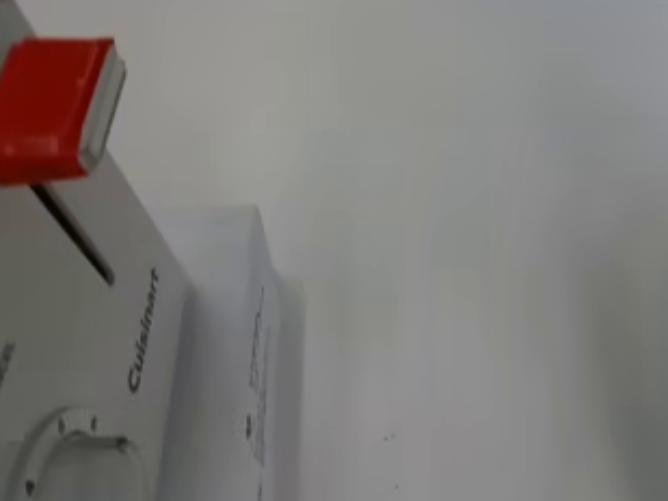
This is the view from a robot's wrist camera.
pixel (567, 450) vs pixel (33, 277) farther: pixel (567, 450)
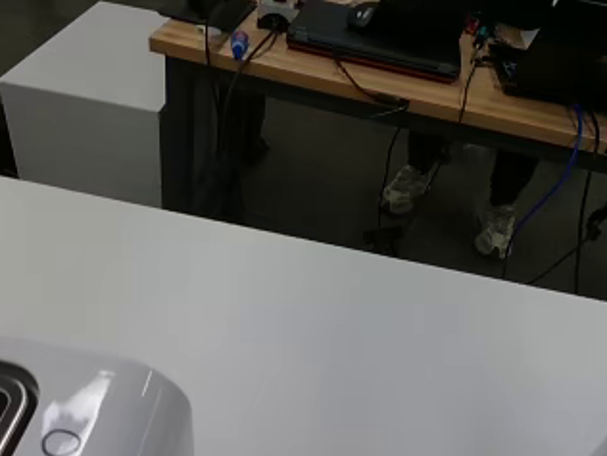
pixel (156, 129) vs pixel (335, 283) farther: pixel (156, 129)
